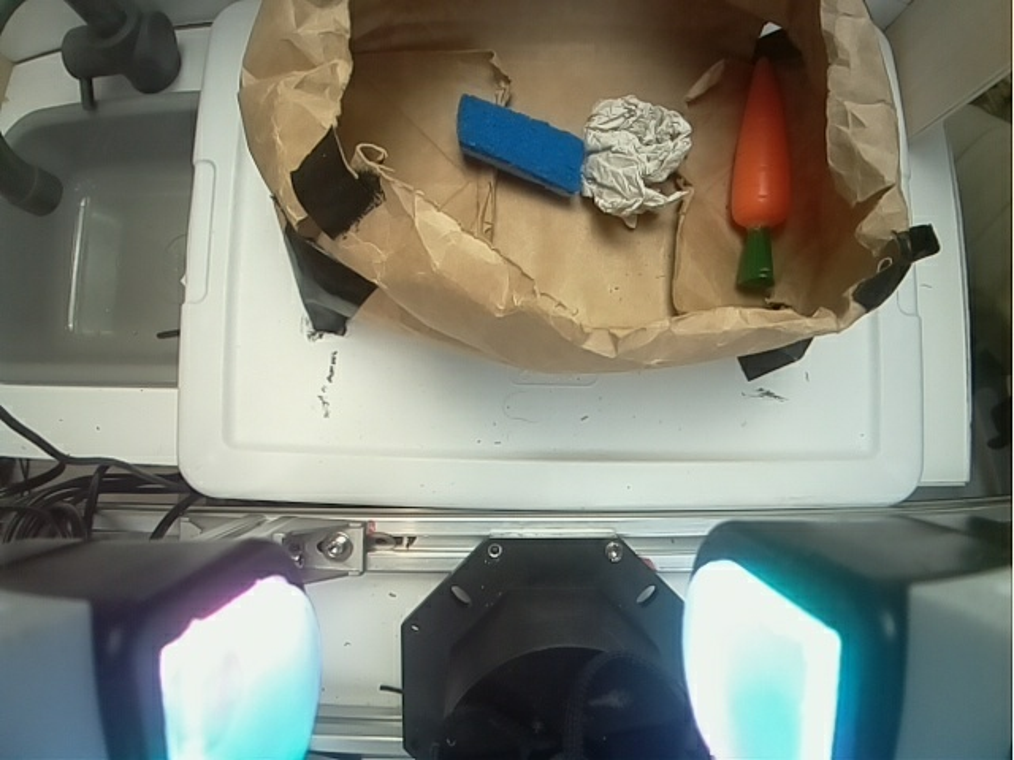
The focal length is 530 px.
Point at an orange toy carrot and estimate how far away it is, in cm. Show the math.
Position in the image: (762, 157)
Edge pixels: (732, 176), (791, 176)
Size in the image = 791 − 732 = 59 px
Actual size ≈ 3.0 cm
Distance from the camera = focal length × actual size / size in the image = 530 × 3.0 / 59 = 26.9 cm
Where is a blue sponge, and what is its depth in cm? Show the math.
Position in the image: (522, 144)
Edge pixels: (457, 118), (582, 172)
Size in the image = √((582 − 457)² + (172 − 118)²) = 136 px
Actual size ≈ 7.0 cm
Distance from the camera = focal length × actual size / size in the image = 530 × 7.0 / 136 = 27.3 cm
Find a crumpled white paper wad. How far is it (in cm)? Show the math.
Position in the image: (639, 154)
Edge pixels: (618, 216), (646, 102)
Size in the image = √((646 − 618)² + (216 − 102)²) = 117 px
Actual size ≈ 6.0 cm
Distance from the camera = focal length × actual size / size in the image = 530 × 6.0 / 117 = 27.2 cm
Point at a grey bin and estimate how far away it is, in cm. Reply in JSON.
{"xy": [95, 238], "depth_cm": 36.9}
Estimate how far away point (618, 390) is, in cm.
28.2
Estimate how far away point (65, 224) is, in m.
0.363
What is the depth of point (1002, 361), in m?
0.280
